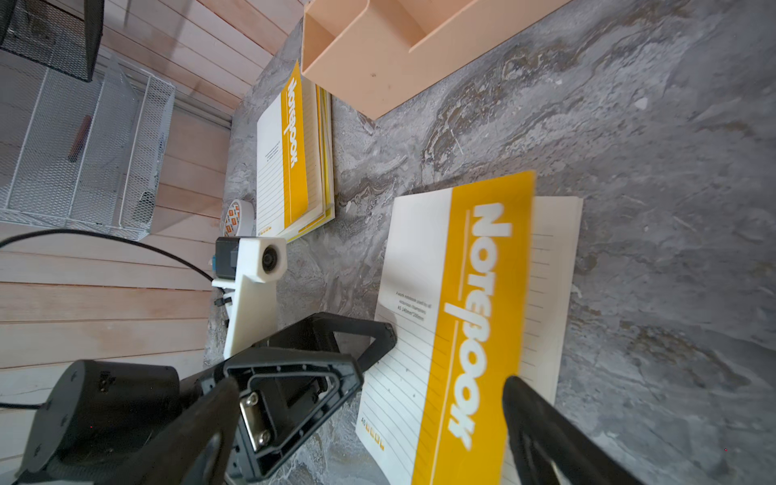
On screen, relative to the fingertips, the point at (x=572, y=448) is lower.
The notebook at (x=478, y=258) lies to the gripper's right.
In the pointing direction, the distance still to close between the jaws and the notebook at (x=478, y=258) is 11.1 cm.
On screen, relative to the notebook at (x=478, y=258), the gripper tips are lower.
